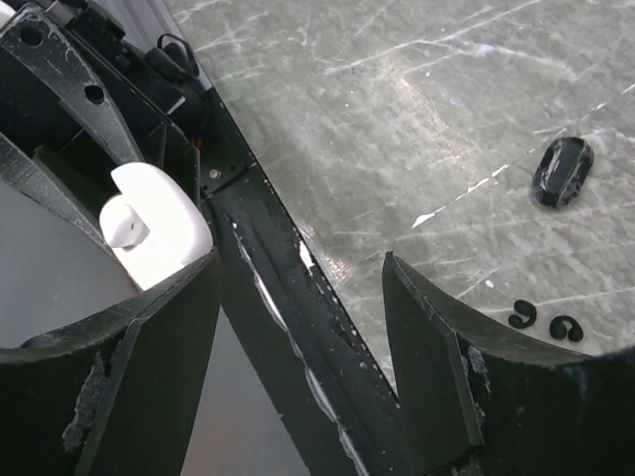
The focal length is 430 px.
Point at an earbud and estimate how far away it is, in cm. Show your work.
Position in the image: (123, 228)
Edges: (103, 206), (135, 245)
Apparent size = √((135 - 103)² + (245 - 206)²) = 50 px
True size ≈ 1.9 cm
Depth = focal length · true size / apparent size = 430 · 1.9 / 50 = 16.3 cm
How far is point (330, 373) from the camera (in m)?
0.437
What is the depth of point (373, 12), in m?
0.475
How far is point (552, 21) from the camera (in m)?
0.420
